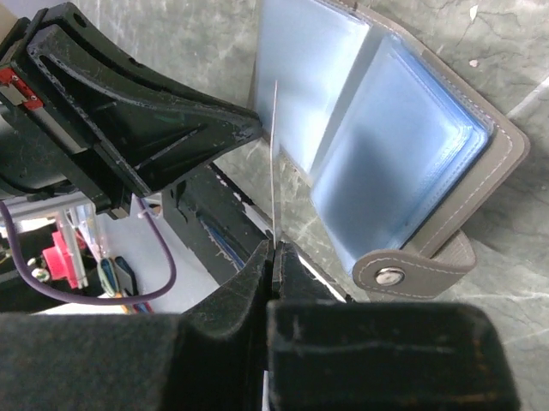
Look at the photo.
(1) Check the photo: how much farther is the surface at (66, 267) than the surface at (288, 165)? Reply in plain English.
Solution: Around 1.077 m, I think.
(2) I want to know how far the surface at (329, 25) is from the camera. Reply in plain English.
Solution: The camera is 0.168 m from the surface at (329, 25).
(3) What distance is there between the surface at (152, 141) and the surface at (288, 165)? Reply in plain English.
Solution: I get 0.085 m.
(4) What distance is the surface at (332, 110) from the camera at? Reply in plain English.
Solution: Roughly 0.186 m.
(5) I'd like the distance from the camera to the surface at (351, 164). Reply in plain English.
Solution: Somewhere near 0.179 m.
